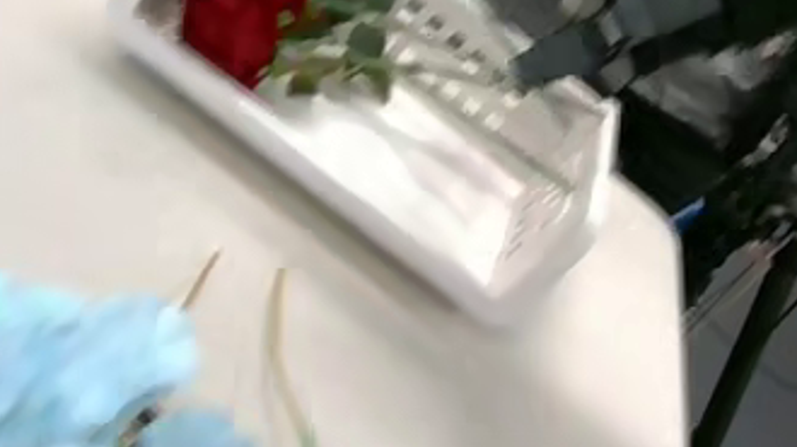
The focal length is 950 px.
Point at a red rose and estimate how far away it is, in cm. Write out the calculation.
Location: (237, 35)
Edges: (184, 0), (273, 54)
Size in pixels = √((273 − 184)² + (54 − 0)²) = 104 px
Real size ≈ 7.2 cm
Distance from the camera = focal length × real size ÷ size in pixels = 950 × 7.2 ÷ 104 = 65.8 cm
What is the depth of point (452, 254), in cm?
72.8
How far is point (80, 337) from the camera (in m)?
0.351
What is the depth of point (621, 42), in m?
0.566
